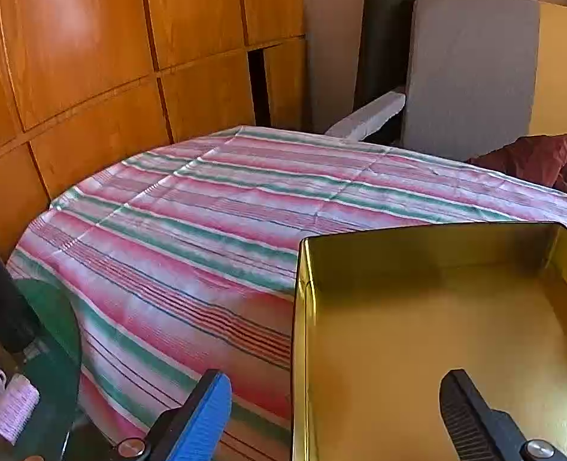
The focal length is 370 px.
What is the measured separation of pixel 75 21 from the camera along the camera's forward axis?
2.013ft

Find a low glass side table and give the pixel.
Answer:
[42, 425]

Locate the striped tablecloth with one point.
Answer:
(198, 228)

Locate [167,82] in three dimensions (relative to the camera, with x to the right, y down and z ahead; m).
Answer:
(-0.314, -0.393, 0.890)

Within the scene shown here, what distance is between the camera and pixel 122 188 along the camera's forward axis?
646 mm

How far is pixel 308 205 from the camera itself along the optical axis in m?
0.49

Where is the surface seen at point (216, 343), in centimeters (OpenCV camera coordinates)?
(-6.1, 9.7, 31.1)

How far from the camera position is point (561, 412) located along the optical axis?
191mm

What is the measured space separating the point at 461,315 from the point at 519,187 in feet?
0.98

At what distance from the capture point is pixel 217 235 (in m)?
0.46

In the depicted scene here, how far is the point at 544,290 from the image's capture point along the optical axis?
0.29 m

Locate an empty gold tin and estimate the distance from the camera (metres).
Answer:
[463, 336], 0.272 metres

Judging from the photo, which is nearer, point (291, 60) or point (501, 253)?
point (501, 253)

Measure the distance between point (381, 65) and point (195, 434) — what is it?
47.35 inches

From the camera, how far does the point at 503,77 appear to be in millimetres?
823

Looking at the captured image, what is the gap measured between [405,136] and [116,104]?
0.81 metres

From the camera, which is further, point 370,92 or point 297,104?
point 297,104

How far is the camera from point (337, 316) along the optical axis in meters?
0.32

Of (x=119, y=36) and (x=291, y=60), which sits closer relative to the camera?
(x=119, y=36)

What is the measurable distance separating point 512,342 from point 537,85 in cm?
86.5
